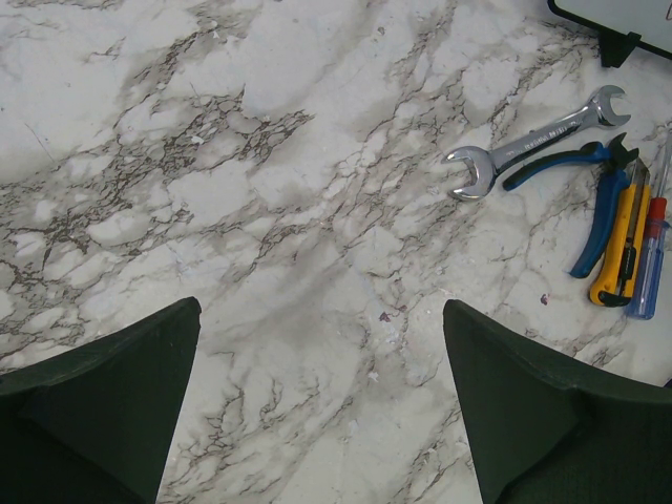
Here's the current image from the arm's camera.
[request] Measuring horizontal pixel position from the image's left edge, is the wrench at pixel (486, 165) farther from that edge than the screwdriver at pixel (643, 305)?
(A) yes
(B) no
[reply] (B)
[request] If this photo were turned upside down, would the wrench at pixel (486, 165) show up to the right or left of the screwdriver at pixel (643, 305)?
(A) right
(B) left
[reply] (A)
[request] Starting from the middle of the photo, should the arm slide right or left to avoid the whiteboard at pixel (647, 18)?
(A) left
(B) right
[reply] (A)
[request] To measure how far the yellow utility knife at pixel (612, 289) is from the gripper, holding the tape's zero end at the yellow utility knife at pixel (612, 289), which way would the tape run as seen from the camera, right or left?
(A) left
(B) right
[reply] (A)
